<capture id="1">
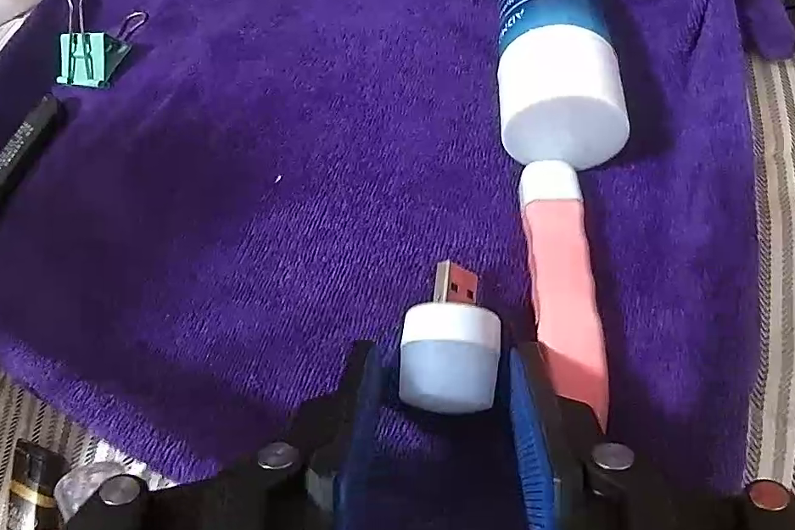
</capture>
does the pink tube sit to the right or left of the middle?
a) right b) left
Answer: a)
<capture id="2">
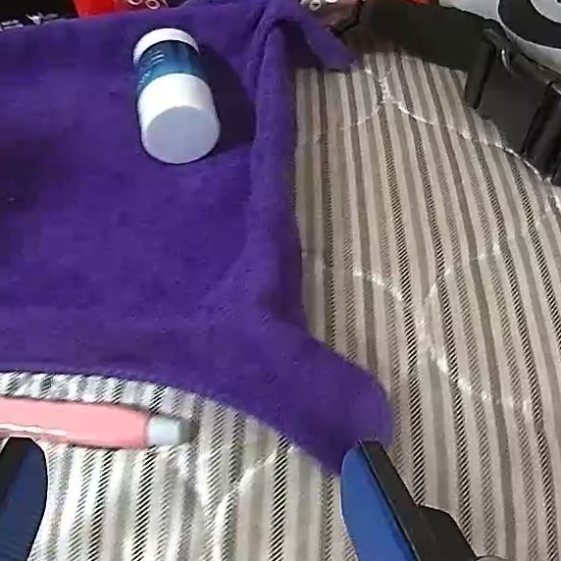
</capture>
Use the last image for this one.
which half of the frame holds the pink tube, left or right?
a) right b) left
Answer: b)
